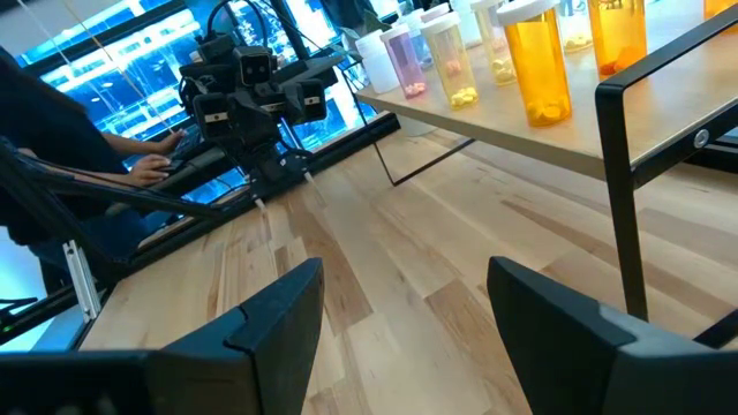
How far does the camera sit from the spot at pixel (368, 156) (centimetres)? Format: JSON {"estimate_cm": 72.0}
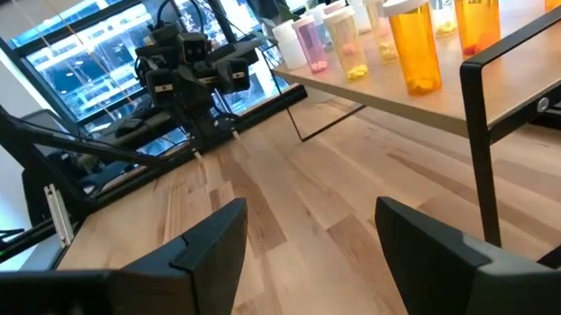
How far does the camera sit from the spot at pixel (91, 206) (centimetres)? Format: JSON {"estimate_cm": 71.4}
